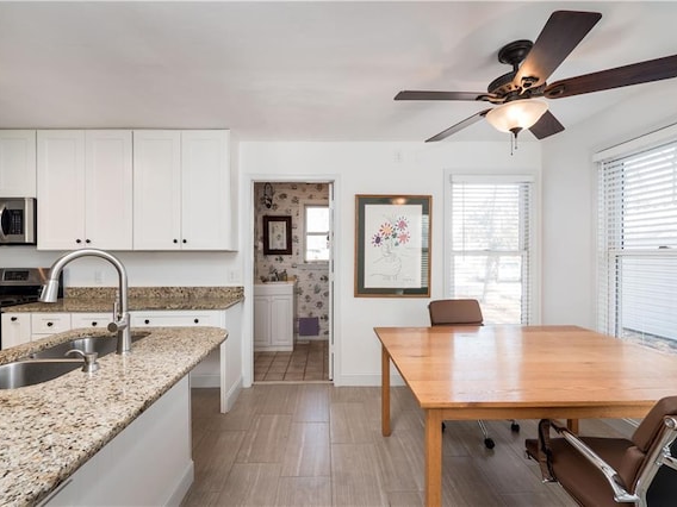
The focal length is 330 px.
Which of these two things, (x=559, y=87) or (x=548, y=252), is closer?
(x=559, y=87)

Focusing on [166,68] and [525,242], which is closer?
[166,68]

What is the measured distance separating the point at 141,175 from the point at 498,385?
3.11 metres

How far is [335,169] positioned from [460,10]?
194 centimetres

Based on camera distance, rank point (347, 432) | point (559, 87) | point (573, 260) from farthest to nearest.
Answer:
1. point (573, 260)
2. point (347, 432)
3. point (559, 87)

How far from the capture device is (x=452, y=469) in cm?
202

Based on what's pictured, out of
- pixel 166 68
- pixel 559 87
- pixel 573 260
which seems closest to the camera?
pixel 559 87

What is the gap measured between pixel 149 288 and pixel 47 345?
1839 mm

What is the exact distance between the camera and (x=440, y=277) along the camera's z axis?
10.8 ft

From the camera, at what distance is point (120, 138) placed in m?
2.86

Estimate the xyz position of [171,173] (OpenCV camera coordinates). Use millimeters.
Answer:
(-1489, -714, 2891)

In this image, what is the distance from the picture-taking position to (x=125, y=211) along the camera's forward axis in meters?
2.88

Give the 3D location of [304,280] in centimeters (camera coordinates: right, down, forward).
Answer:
(-51, 41, 496)

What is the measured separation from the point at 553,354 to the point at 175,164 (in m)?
3.14

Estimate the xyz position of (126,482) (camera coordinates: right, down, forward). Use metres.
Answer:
(-0.80, 0.87, 1.23)

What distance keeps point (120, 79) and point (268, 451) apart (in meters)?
2.57

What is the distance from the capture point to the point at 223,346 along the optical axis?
2.73 metres

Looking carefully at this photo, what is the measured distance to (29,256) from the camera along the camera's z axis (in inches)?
125

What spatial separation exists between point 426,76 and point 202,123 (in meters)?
1.86

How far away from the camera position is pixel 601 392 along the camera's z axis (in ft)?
4.28

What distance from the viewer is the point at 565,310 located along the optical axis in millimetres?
3010

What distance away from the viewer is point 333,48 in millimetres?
1707

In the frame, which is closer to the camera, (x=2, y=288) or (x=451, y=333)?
(x=451, y=333)
